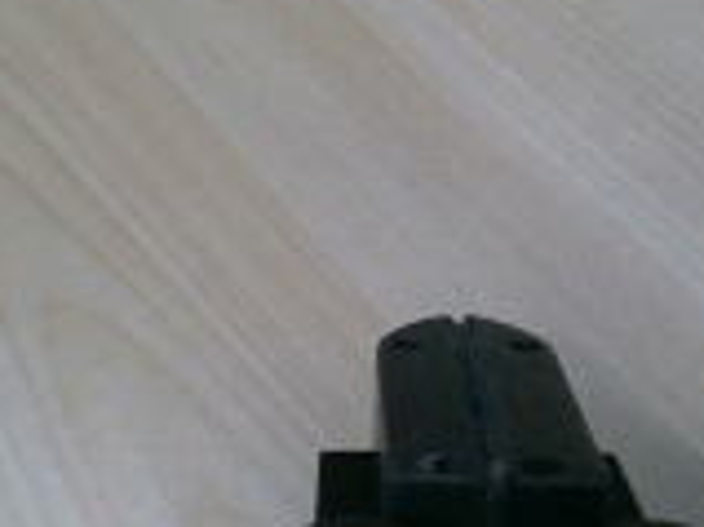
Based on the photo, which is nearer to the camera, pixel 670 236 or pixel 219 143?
pixel 670 236

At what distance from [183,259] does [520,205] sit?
0.05m

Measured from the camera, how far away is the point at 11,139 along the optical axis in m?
0.17

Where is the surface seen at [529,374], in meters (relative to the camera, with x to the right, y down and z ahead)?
(0.016, 0.010, 0.089)

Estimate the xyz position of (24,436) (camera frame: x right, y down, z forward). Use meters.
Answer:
(-0.049, 0.026, 0.142)

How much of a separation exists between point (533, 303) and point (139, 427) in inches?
2.31

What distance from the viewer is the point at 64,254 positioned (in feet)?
0.51

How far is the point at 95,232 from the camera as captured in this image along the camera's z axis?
156 mm

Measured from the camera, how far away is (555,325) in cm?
13.0

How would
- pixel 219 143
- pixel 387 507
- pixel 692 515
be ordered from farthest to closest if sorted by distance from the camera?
1. pixel 219 143
2. pixel 692 515
3. pixel 387 507

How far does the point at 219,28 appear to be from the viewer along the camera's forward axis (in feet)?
0.56

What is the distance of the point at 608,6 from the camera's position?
0.499 ft

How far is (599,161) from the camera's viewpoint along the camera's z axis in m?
0.14

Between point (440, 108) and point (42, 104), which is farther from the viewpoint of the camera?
point (42, 104)

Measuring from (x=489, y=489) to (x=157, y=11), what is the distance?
0.419 feet

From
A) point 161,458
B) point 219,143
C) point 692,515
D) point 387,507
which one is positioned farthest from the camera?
point 219,143

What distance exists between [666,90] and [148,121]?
0.08 m

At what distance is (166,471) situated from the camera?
0.13 meters

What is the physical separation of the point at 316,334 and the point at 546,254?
3.4 cm

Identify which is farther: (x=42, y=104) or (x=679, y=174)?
(x=42, y=104)

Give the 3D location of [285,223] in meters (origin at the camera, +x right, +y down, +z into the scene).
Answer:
(-0.010, -0.006, 0.148)

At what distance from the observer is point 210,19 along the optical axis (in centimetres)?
17.1
